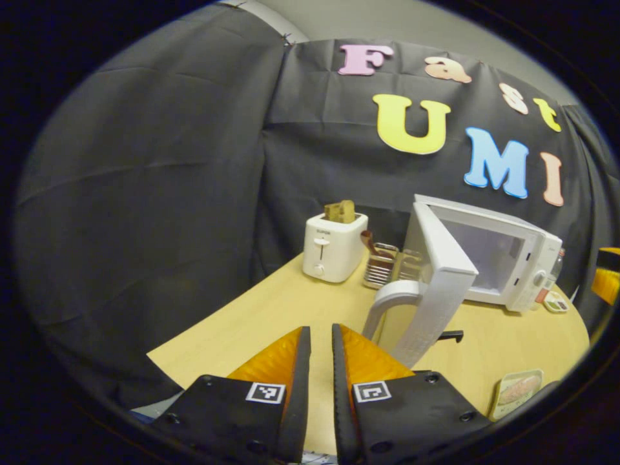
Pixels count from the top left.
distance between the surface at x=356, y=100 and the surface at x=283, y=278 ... 91.3 centimeters
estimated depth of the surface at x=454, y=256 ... 14.5 centimeters
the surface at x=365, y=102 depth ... 74.5 centimeters
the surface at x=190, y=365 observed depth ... 22.7 centimeters
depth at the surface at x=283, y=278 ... 56.1 centimeters
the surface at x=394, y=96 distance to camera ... 69.2 centimeters
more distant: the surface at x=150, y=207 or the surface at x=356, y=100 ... the surface at x=356, y=100
